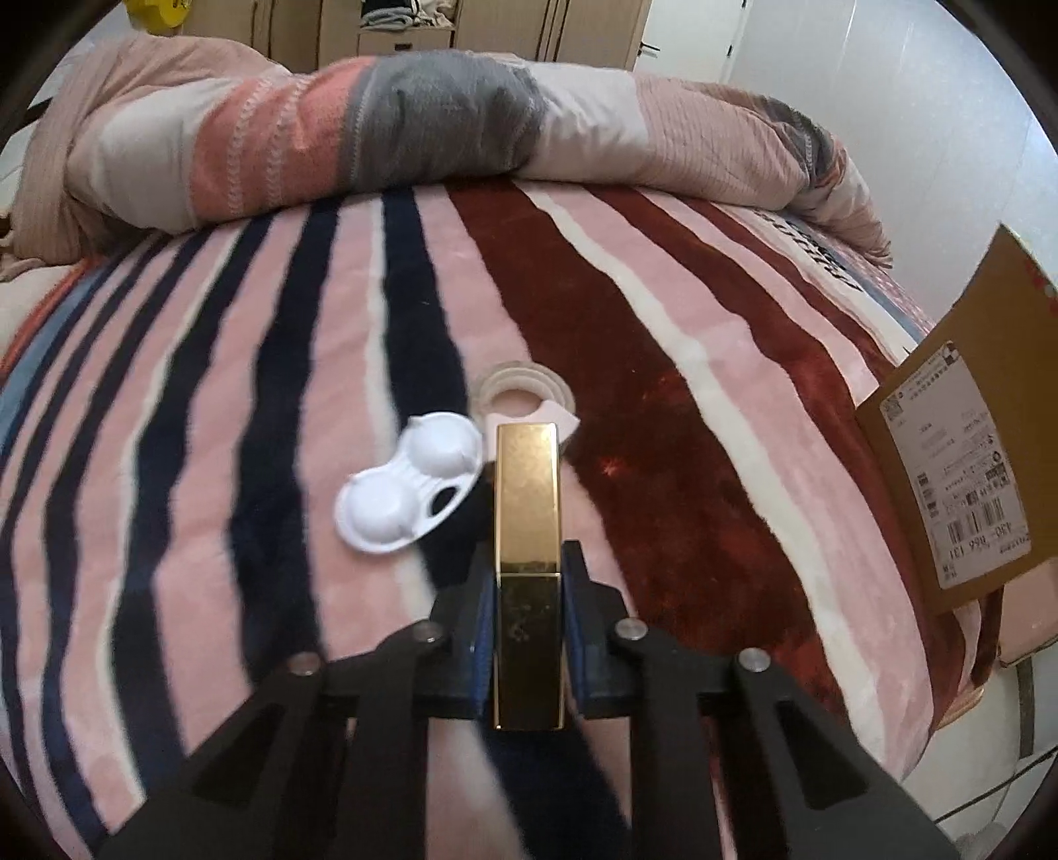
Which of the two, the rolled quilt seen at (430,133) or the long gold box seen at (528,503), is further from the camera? rolled quilt
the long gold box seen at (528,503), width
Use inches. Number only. 0.7
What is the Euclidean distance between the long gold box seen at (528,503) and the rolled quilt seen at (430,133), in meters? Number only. 0.360
